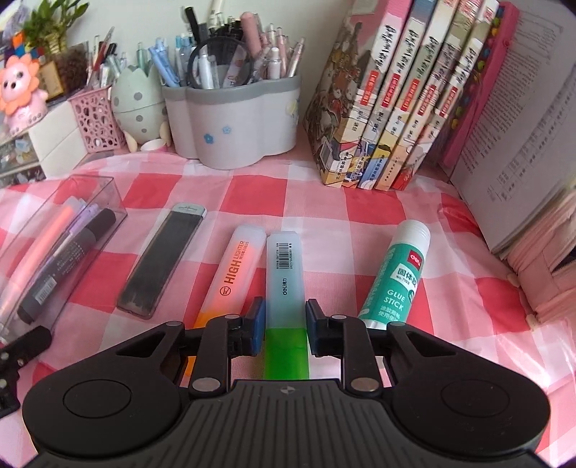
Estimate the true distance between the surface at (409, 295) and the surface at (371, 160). 134 mm
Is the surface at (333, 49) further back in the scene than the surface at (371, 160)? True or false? True
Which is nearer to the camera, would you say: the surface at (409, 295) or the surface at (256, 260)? The surface at (409, 295)
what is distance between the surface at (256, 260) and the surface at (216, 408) 133 mm
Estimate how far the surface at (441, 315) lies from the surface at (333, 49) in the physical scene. 312 mm
